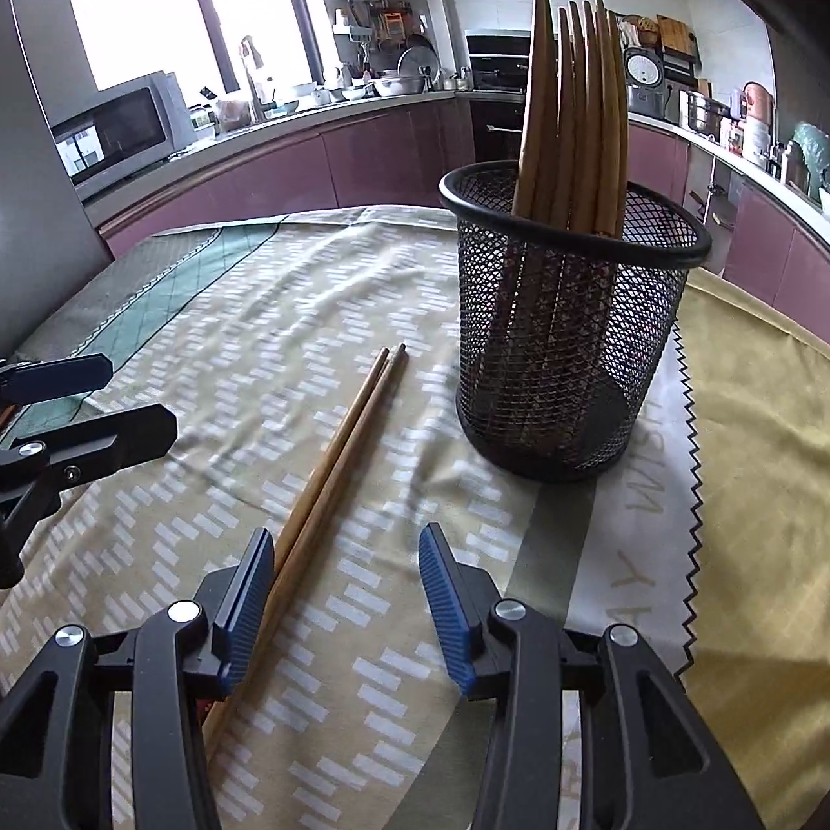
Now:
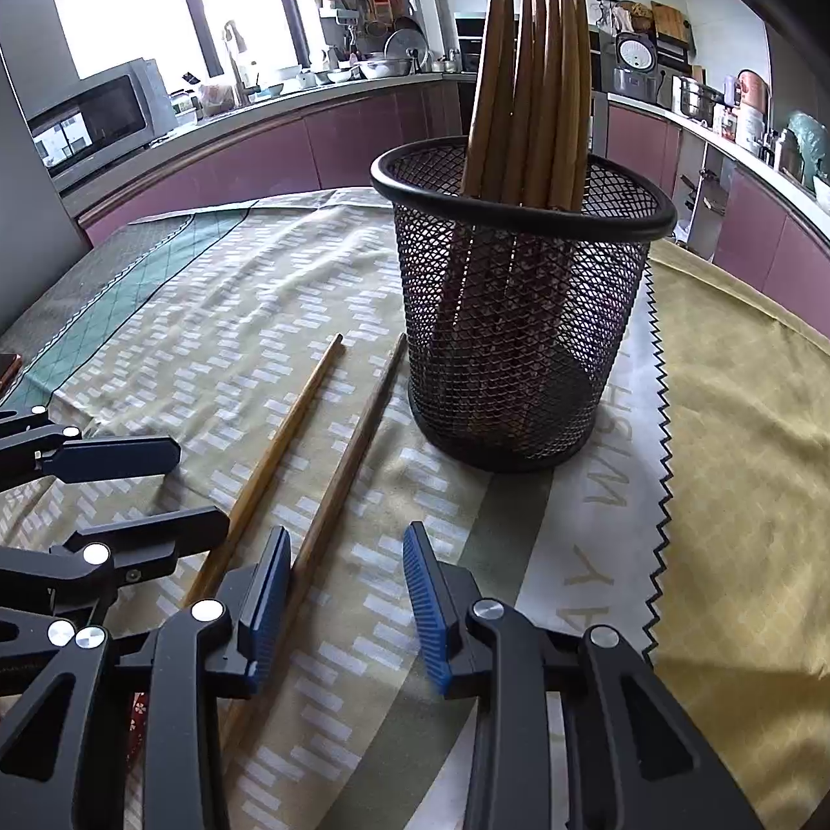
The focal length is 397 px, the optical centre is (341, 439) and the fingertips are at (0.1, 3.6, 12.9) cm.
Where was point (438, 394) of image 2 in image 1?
[490, 407]
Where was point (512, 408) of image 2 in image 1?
[565, 420]
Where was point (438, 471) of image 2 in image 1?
[490, 481]
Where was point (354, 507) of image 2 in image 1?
[410, 517]
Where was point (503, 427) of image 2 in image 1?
[555, 439]
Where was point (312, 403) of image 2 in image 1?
[362, 416]
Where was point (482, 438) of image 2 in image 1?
[535, 449]
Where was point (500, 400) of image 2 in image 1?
[552, 413]
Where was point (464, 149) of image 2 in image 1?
[514, 173]
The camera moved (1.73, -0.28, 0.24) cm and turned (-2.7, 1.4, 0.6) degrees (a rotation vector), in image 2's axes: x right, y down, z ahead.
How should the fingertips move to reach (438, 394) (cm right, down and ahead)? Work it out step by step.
In image 1: (490, 407)
Lens distortion: too large to triangulate
Depth by eye ≈ 13.1 cm
Right of the camera = (x − centre x) × depth / focal length = (438 − 341) × 13.1 / 397 = 3.2 cm
Down from the camera = (y − centre y) × depth / focal length = (394 − 439) × 13.1 / 397 = -1.5 cm
From the fingertips = (right, down, depth) − fingertips = (3.2, -1.5, 13.1) − (0.1, 3.6, 12.9) = (3.1, -5.1, 0.2) cm
Between the fingers? no
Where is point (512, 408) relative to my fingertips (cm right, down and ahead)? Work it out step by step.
In image 1: (565, 420)
Lens distortion: too large to triangulate
Depth by eye ≈ 11.4 cm
Right of the camera ≈ 5.3 cm
Down from the camera ≈ -1.0 cm
From the fingertips = (right, down, depth) − fingertips = (5.3, -1.0, 11.4) − (0.1, 3.6, 12.9) = (5.2, -4.6, -1.5) cm
Between the fingers? no
